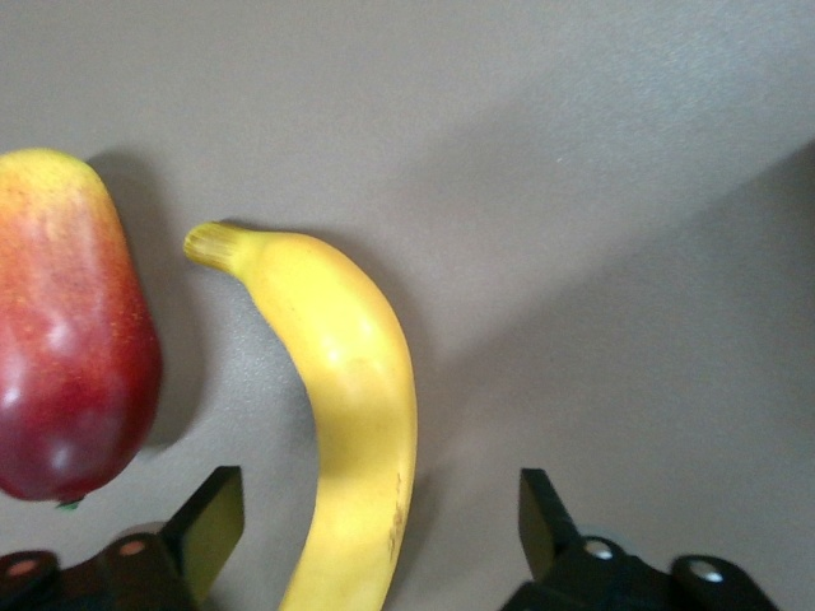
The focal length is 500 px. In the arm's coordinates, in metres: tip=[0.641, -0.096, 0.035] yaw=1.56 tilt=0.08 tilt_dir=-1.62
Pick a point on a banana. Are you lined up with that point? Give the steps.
Banana: pixel (343, 381)
Spot straight below the gripper: (380, 496)
Offset right in the image ~ -0.011 m
Offset up in the image ~ 0.040 m
Image right, in the arm's axes = (cos(yaw), sin(yaw)) = (cos(1.56), sin(1.56)) = (0.011, 1.000)
Image up, in the arm's axes = (-sin(yaw), cos(yaw)) = (-1.000, 0.011)
Move = offset right * image right + offset up * image up = -0.011 * (0.011, 1.000) + 0.040 * (-1.000, 0.011) = (-0.040, -0.011) m
Target = tip + move = (0.641, -0.096) + (-0.040, -0.011) = (0.601, -0.107) m
Length of the move = sqrt((-0.040)**2 + (-0.011)**2) = 0.041 m
Lined up (within 0.02 m)? 0.041 >= 0.02, so no
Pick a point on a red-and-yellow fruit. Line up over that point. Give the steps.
Red-and-yellow fruit: pixel (65, 371)
Spot straight below the gripper: (380, 496)
Offset right in the image ~ -0.096 m
Offset up in the image ~ 0.046 m
Image right, in the arm's axes = (cos(yaw), sin(yaw)) = (cos(1.56), sin(1.56)) = (0.011, 1.000)
Image up, in the arm's axes = (-sin(yaw), cos(yaw)) = (-1.000, 0.011)
Move = offset right * image right + offset up * image up = -0.096 * (0.011, 1.000) + 0.046 * (-1.000, 0.011) = (-0.047, -0.095) m
Target = tip + move = (0.641, -0.096) + (-0.047, -0.095) = (0.594, -0.191) m
Length of the move = sqrt((-0.047)**2 + (-0.095)**2) = 0.106 m
Lined up before moving (within 0.02 m)? 0.106 >= 0.02, so no
